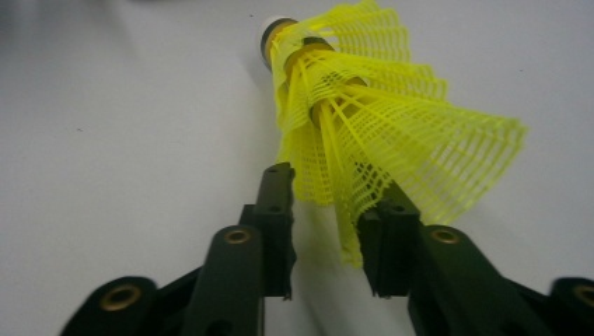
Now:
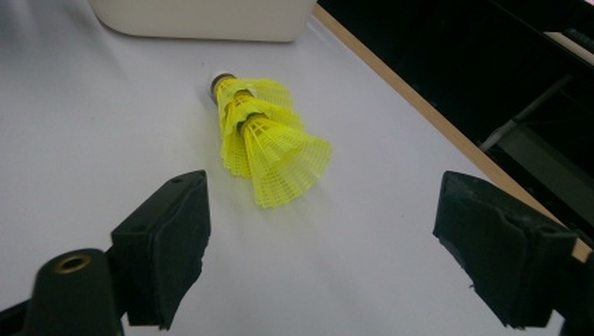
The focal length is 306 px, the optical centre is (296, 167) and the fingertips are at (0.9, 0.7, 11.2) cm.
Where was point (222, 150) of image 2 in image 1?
[282, 153]
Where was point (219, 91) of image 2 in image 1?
[273, 49]
